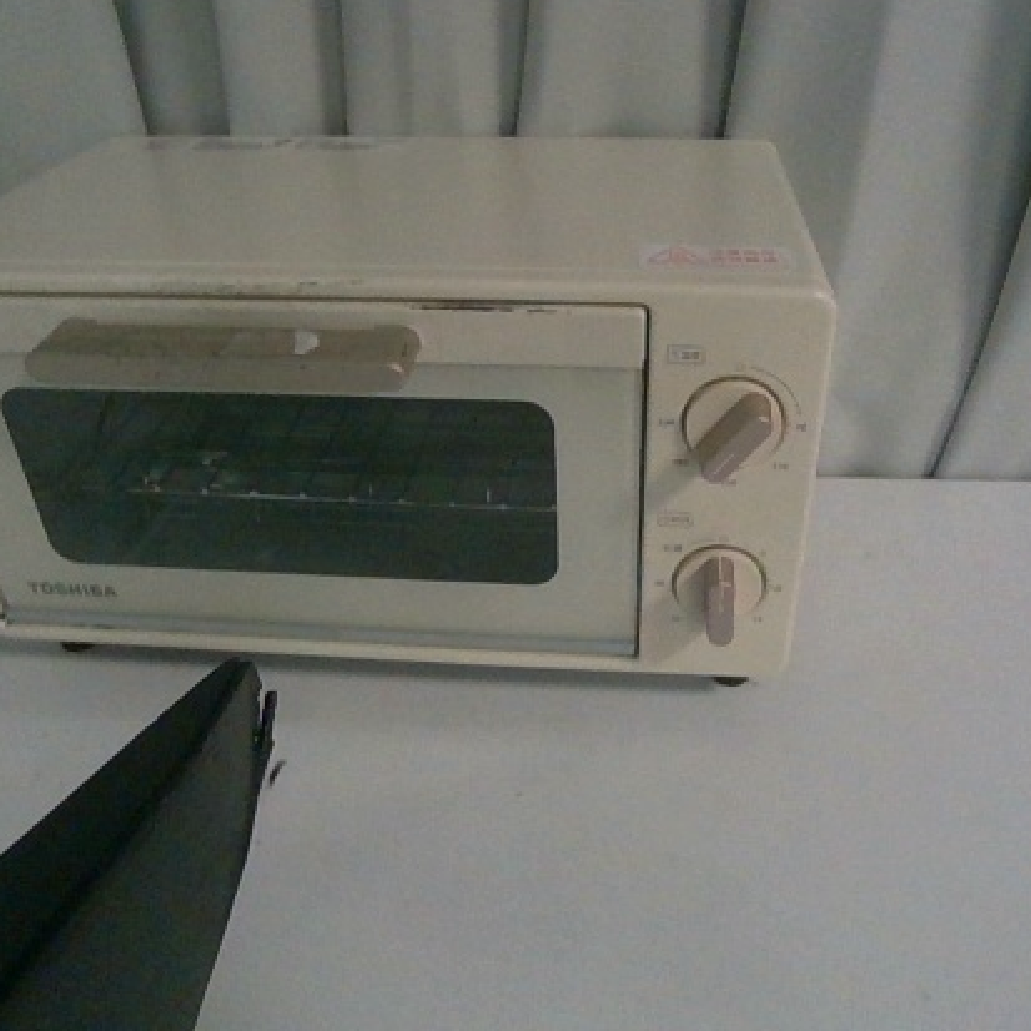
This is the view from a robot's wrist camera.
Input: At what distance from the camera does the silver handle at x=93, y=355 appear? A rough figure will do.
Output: 34 centimetres
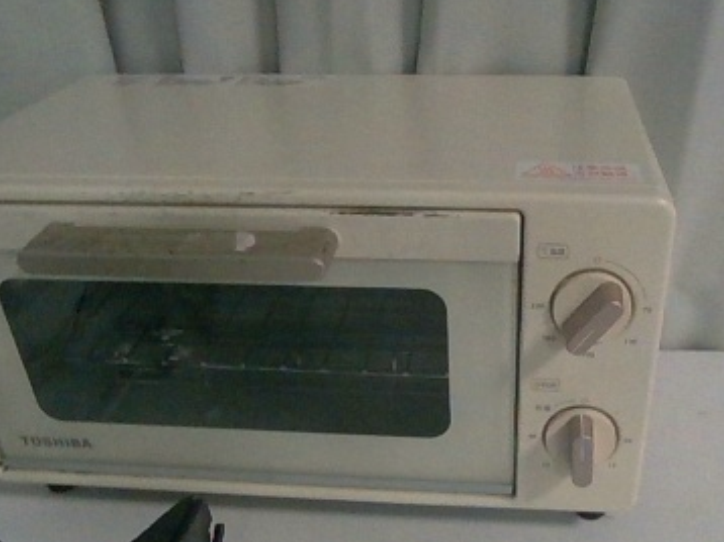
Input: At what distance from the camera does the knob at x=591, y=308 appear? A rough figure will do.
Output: 35 centimetres
